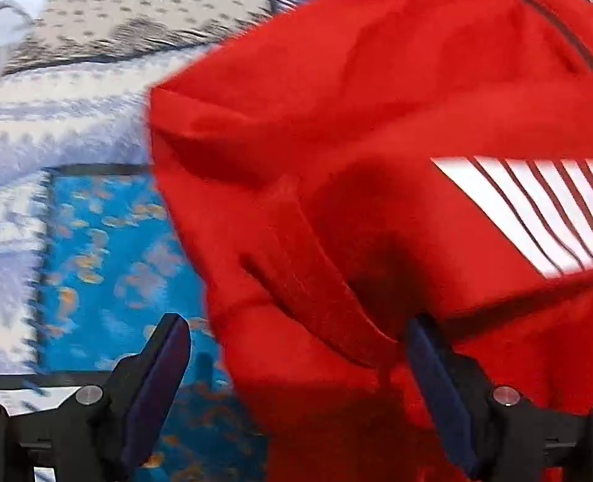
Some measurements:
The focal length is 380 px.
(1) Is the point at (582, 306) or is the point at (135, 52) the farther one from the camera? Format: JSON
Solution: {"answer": "point at (135, 52)"}
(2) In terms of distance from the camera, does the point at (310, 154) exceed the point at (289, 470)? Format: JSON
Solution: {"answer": true}
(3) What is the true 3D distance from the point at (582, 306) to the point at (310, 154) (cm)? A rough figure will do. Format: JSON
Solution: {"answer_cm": 15}
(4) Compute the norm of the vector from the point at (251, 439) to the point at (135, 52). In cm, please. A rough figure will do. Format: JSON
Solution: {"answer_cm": 26}
